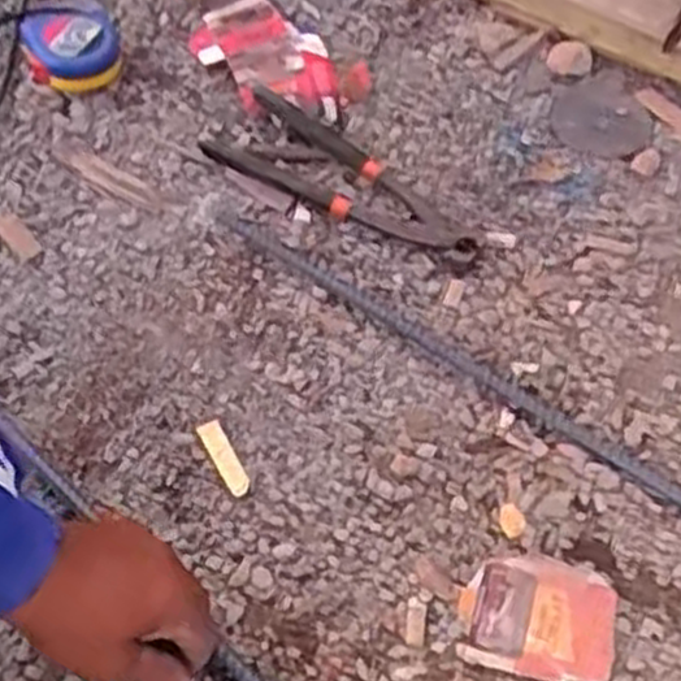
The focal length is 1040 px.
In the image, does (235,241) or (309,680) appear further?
(235,241)

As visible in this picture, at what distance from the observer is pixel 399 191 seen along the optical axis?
75.3 centimetres

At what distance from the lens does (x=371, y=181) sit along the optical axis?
2.487ft

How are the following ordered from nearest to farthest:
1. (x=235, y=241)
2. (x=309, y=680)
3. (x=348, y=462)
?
(x=309, y=680), (x=348, y=462), (x=235, y=241)

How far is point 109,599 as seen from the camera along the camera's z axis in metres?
0.52

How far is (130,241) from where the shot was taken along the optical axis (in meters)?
0.74

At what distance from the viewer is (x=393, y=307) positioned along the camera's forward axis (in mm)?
717

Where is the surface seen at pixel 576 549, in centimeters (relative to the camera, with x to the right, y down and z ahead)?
(14.5, 12.8, 63.8)

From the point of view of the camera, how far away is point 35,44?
78.5cm

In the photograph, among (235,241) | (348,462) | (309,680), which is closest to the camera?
(309,680)

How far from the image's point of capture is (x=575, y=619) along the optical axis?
613 mm

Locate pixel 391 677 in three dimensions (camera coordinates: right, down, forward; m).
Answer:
(0.030, 0.197, 0.604)

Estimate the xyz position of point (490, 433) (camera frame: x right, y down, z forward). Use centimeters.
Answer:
(9.7, 6.0, 67.5)

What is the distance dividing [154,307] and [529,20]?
365mm

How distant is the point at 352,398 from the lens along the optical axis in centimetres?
68.6

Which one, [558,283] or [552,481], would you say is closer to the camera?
[552,481]

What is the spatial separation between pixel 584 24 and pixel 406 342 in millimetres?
292

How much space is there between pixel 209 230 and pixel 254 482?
193 millimetres

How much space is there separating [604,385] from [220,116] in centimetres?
34.5

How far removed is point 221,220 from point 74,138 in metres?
0.14

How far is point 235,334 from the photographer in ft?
2.34

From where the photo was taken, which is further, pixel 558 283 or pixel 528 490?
pixel 558 283

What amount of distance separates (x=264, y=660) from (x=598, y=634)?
7.76 inches
